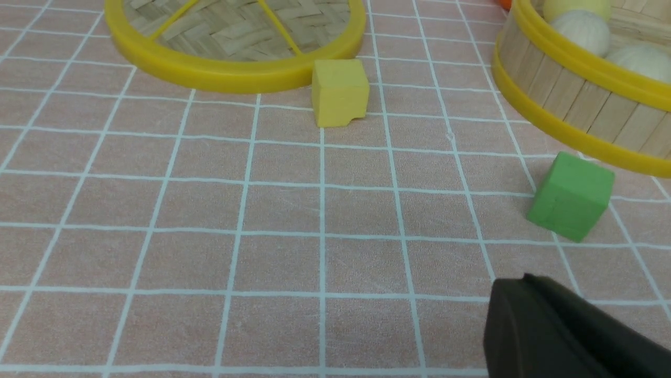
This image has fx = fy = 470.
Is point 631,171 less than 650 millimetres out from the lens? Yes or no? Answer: Yes.
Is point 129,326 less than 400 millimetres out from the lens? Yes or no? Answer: Yes.
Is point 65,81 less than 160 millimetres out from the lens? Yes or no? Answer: No.
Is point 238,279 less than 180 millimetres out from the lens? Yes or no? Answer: No.
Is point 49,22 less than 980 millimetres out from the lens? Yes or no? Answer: Yes.
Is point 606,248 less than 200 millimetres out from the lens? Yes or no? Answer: No.
